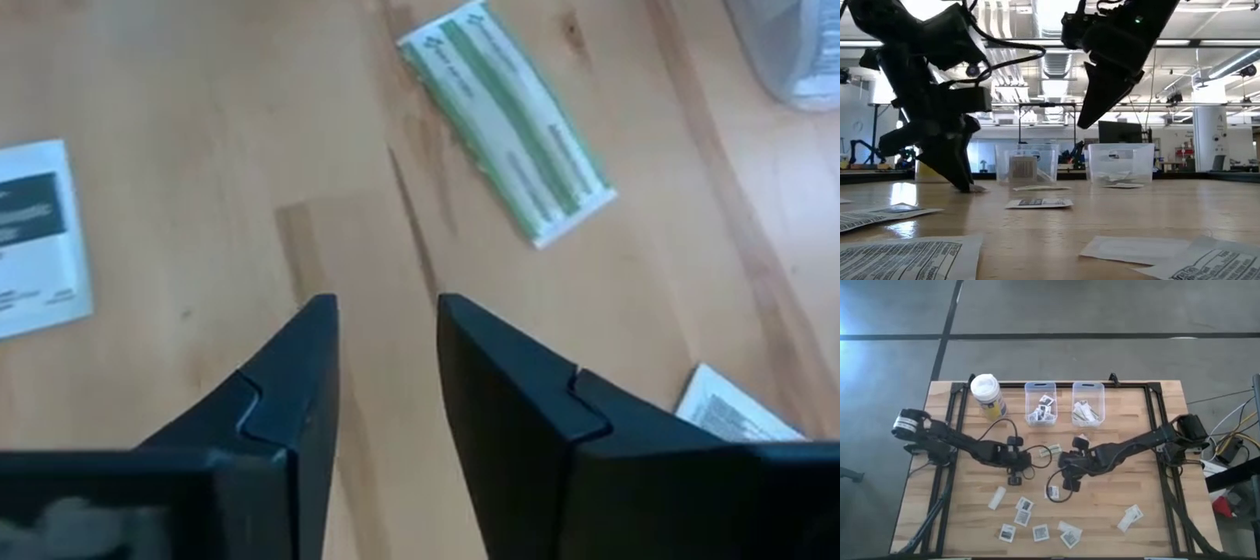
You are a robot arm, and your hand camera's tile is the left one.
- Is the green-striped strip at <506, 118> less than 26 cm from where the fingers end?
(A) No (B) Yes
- (B) Yes
